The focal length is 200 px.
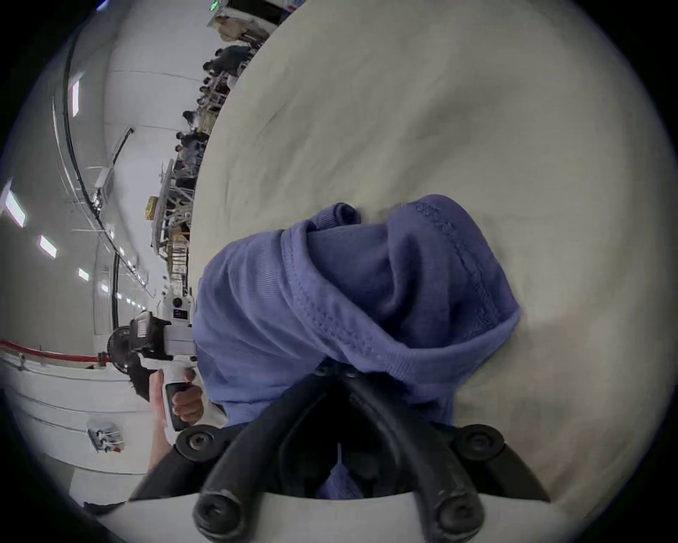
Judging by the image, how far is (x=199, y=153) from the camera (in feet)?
13.96
